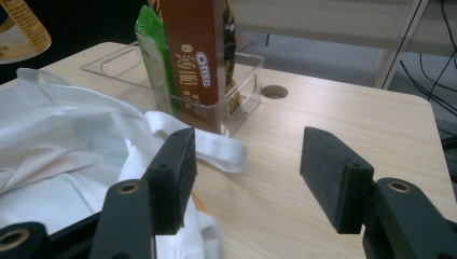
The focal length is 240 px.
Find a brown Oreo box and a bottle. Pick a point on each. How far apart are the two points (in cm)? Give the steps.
Brown Oreo box: pixel (192, 16), depth ≈ 22.8 cm
Bottle: pixel (24, 35), depth ≈ 20.1 cm
Gap in the image plane ≈ 14.4 cm
Depth gap = 22.8 − 20.1 = 2.7 cm
Total distance = √(gap in the image plane² + depth gap²) = √(14.4² + 2.7²) = 14.7 cm
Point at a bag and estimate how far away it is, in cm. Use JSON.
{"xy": [81, 142], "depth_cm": 30.3}
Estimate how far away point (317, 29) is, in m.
1.390
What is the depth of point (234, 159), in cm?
22.6
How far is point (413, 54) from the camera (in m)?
1.836
